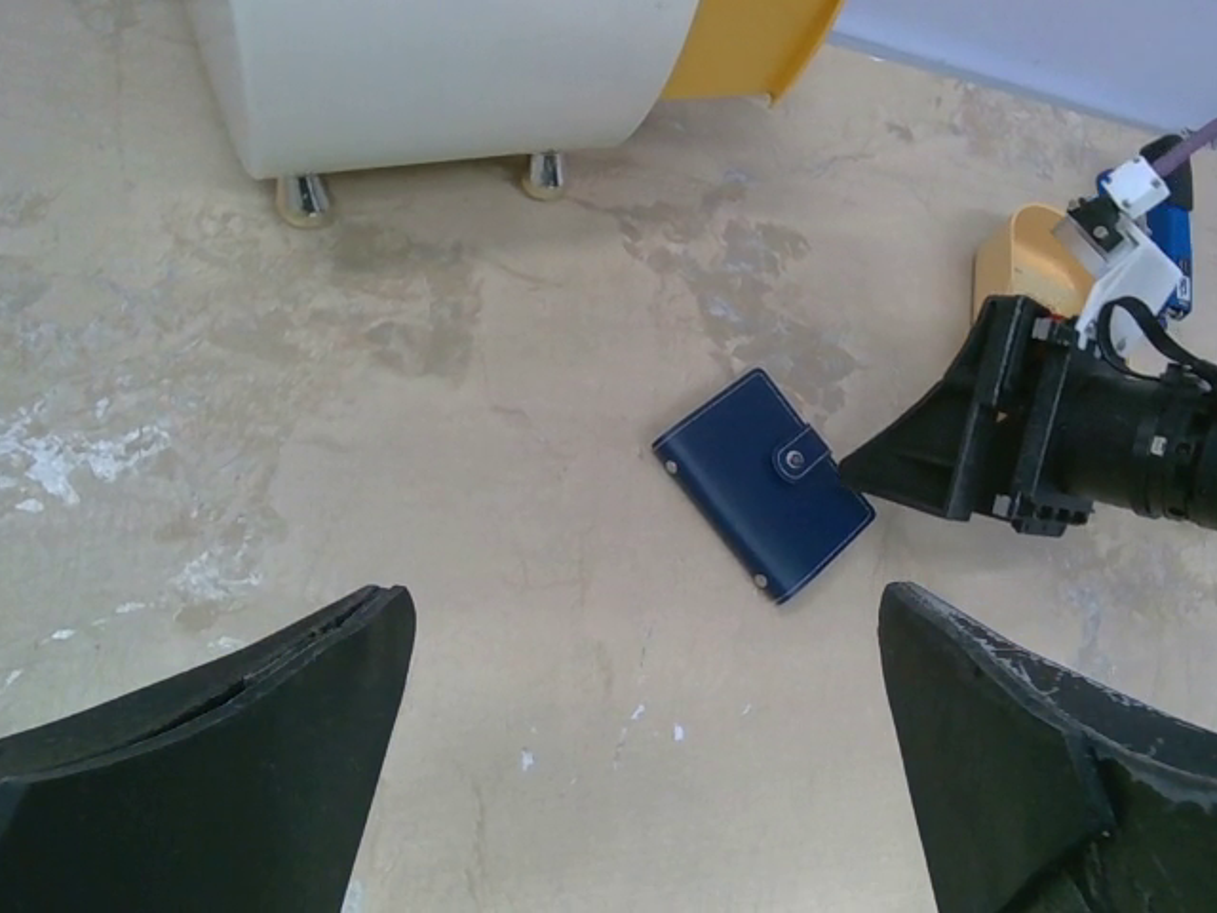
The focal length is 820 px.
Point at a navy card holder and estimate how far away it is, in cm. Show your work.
Location: (742, 455)
Endpoints: (705, 406), (828, 561)
Size in pixels = sqrt((828 - 705)^2 + (561 - 406)^2) = 198 px
Physical size ≈ 10.1 cm
Distance = focal length * physical size / size in pixels = 820 * 10.1 / 198 = 41.8 cm
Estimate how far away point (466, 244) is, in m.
0.426
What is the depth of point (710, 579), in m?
0.412
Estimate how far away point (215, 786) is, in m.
0.085
